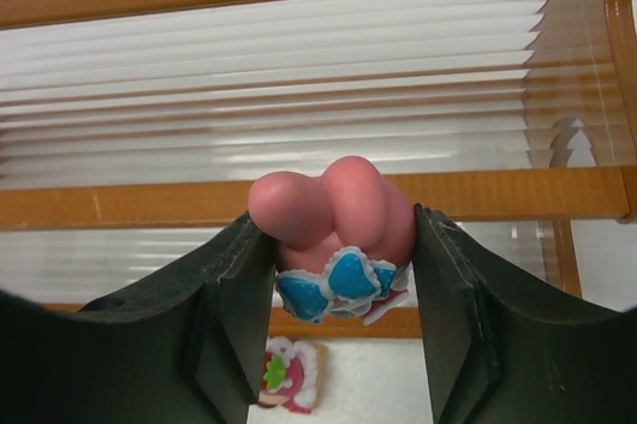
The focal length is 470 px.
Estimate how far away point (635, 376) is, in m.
0.040
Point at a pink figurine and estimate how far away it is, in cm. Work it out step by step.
Pixel: (341, 225)
Endpoints: (323, 173), (354, 315)
Size in pixels = √((354 − 323)² + (315 − 173)²) = 145 px
Physical size ≈ 3.8 cm
Depth = focal length × physical size ÷ size in pixels = 470 × 3.8 ÷ 145 = 12.3 cm
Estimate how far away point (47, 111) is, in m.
0.439
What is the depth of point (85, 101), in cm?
43.3
